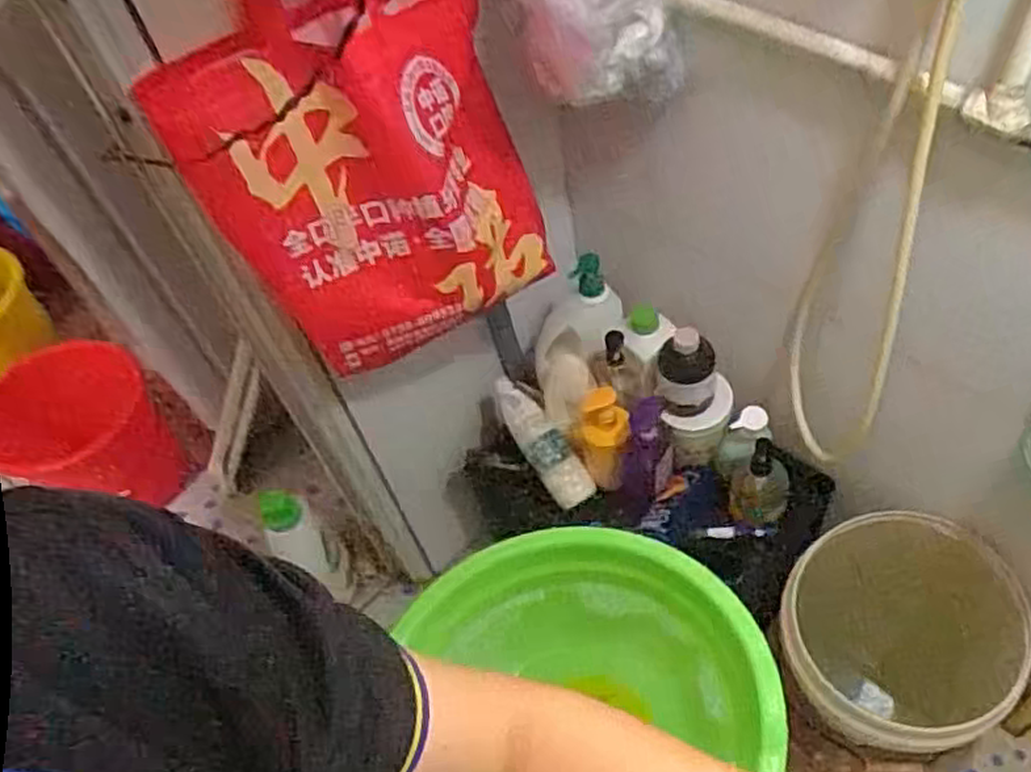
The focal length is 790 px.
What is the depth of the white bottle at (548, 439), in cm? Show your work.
Edge pixels: (500, 379), (582, 504)
Physical size ≈ 23.0 cm
Size in the image = √((582 - 500)² + (504 - 379)²) = 149 px
Distance from the camera = focal length × physical size / size in the image = 790 × 23.0 / 149 = 121.9 cm
